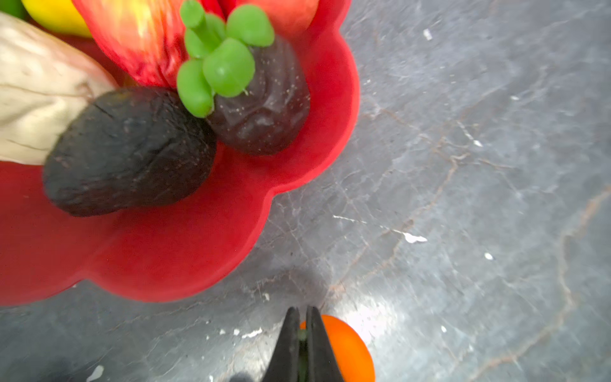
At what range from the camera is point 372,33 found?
0.553ft

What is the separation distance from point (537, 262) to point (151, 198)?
0.255 m

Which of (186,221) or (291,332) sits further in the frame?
(186,221)

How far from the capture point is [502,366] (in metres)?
0.144

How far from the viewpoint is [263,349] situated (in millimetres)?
139

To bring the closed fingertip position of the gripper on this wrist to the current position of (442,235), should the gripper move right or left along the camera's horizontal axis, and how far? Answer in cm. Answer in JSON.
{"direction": "right", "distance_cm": 10.0}

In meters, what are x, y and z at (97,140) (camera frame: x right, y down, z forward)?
(-0.091, -0.022, 0.094)

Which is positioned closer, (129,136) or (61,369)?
(129,136)

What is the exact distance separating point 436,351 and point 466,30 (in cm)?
22.9

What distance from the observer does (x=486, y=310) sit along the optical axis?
0.148 m

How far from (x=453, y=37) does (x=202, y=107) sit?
0.200 meters

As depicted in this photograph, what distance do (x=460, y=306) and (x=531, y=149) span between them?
125 mm

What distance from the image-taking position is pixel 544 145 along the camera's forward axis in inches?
6.46

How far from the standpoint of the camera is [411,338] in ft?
0.471

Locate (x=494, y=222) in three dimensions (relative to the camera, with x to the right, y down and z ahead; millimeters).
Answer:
(139, 19, 155)

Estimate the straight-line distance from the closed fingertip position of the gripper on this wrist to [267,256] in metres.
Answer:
0.058

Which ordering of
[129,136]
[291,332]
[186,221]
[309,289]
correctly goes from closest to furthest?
[291,332], [129,136], [186,221], [309,289]

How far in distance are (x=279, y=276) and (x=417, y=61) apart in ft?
0.604

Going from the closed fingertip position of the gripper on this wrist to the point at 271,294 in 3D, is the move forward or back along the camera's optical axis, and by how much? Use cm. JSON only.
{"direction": "forward", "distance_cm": 4.9}

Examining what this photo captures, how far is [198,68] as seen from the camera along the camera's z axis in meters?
0.090

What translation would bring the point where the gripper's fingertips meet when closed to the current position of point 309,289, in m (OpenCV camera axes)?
(0.005, 0.009, 0.050)

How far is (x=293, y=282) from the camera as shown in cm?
14.4

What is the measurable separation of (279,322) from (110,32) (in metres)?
0.168

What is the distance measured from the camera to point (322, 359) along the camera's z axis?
0.063m

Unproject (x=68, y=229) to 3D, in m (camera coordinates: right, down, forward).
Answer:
(-0.126, 0.017, 0.114)

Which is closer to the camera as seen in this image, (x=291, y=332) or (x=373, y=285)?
(x=291, y=332)

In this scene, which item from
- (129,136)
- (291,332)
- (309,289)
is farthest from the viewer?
(309,289)
